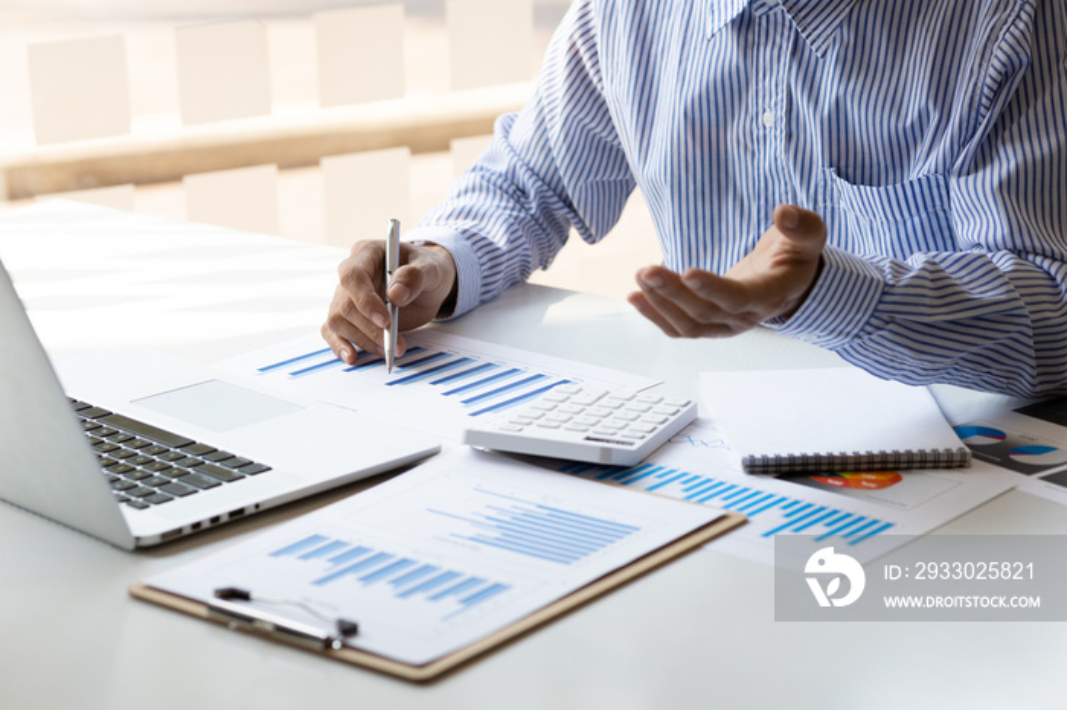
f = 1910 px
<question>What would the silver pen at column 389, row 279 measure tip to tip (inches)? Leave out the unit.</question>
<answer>5.0</answer>
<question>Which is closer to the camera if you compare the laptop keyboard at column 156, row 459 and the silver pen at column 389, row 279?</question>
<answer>laptop keyboard</answer>
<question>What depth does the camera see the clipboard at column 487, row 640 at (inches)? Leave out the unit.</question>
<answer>43.2</answer>
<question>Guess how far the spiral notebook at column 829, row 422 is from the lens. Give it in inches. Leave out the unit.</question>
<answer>53.6</answer>
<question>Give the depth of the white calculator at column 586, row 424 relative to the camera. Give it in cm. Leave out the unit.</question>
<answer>134.6</answer>
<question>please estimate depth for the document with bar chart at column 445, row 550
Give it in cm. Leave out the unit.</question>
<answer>118.6</answer>
